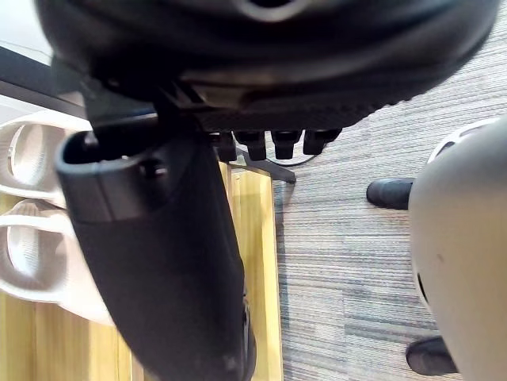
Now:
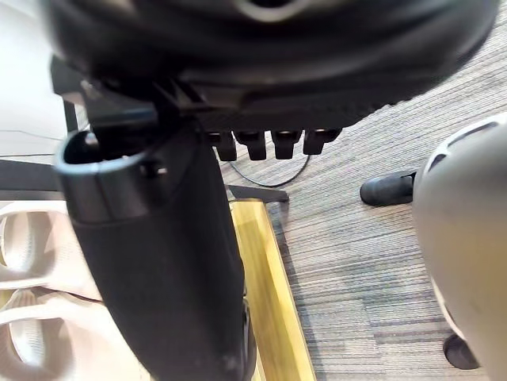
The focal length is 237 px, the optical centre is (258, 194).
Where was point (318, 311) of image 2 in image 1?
[297, 292]
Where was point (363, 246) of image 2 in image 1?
[355, 242]
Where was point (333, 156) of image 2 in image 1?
[350, 149]
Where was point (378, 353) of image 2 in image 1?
[344, 342]
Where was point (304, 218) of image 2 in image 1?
[306, 203]
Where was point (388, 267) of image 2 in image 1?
[375, 266]
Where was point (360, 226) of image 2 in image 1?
[358, 222]
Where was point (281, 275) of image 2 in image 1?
[271, 252]
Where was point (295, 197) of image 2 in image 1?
[302, 180]
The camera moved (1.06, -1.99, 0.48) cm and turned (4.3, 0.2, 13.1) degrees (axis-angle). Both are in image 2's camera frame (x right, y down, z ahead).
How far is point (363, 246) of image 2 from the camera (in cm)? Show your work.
In image 1: (355, 242)
Lens distortion: small
With the camera's turn undone = (355, 242) rotated by (-4.3, -0.2, -13.1) degrees = (366, 237)
Shift in y = 237 - 246 = -9 px, too small to triangulate
Depth ~ 53.1 cm
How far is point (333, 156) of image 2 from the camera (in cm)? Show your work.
In image 1: (350, 149)
Lens distortion: small
With the camera's turn undone = (350, 149) rotated by (-4.3, -0.2, -13.1) degrees = (337, 148)
Shift in y = 148 - 156 = -8 px, too small to triangulate
Depth ~ 56.5 cm
